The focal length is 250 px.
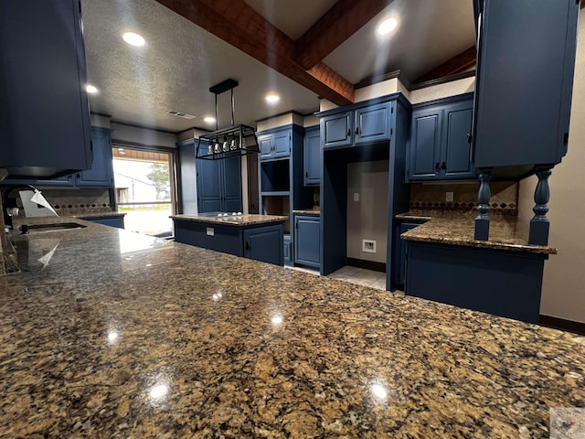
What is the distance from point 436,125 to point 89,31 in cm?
342

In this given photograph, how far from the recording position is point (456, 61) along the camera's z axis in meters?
2.78

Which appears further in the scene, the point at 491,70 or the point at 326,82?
the point at 326,82

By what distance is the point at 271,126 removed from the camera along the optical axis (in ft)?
14.2

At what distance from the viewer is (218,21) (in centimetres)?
167

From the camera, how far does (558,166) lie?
7.34 feet

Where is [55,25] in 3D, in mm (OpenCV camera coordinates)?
(-767, -628, 813)

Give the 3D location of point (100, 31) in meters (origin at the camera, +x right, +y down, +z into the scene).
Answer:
(-1.57, -1.53, 2.05)

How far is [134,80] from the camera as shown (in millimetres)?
2895

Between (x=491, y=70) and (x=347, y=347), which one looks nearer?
(x=347, y=347)

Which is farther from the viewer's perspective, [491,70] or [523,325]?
[491,70]

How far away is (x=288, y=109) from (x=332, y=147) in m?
1.18

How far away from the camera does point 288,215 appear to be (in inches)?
192

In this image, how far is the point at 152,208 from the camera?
20.1 feet

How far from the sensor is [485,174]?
1.56 m

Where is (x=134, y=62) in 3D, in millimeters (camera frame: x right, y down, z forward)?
(-1590, -1581, 2535)

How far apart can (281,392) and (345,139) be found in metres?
3.13

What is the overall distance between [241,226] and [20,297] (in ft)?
6.69

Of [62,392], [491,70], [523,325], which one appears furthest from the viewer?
[491,70]

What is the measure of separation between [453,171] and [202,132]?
431cm

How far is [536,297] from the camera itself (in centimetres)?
142

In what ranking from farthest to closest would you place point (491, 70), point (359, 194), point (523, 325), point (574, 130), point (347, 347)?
1. point (359, 194)
2. point (574, 130)
3. point (491, 70)
4. point (523, 325)
5. point (347, 347)

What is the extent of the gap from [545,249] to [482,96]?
90cm
